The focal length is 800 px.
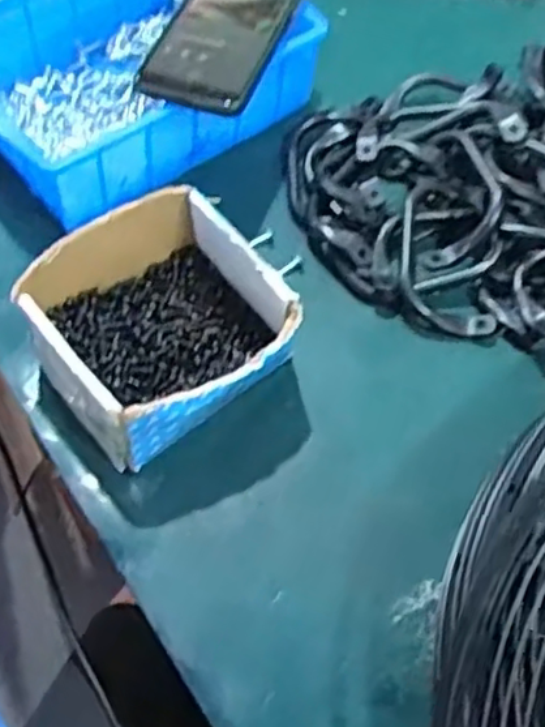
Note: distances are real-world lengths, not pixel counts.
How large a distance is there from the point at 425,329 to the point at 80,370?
23.9cm

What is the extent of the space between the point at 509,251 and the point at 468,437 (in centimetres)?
14.5

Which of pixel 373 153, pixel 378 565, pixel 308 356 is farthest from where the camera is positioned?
pixel 373 153

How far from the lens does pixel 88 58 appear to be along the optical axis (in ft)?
2.093

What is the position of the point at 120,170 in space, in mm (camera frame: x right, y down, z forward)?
(-104, -132, 545)

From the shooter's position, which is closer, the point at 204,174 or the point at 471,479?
the point at 471,479

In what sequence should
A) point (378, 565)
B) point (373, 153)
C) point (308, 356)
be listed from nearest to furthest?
point (378, 565), point (308, 356), point (373, 153)

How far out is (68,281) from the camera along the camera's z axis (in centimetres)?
47.9

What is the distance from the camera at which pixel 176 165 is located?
586mm

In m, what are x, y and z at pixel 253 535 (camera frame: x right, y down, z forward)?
(-0.011, 0.100, 0.464)

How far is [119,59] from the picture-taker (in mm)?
637

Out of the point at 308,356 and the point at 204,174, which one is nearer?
the point at 308,356

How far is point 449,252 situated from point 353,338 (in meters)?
0.085

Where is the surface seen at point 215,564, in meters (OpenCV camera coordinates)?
(-0.032, 0.113, 0.451)

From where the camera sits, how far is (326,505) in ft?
1.551

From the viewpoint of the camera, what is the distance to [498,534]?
404 mm

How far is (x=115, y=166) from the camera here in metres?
0.537

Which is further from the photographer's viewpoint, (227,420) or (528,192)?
(528,192)

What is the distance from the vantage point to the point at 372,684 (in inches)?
16.65

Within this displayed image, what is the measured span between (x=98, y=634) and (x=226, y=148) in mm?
393

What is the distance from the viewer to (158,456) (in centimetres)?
47.5

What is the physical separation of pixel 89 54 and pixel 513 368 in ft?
1.335

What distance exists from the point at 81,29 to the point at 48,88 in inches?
2.14
